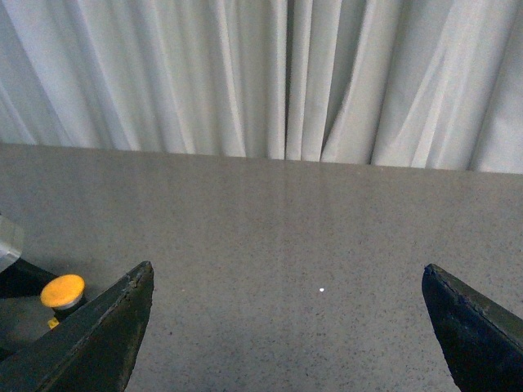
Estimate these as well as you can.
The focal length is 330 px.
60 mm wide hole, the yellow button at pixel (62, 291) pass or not yep
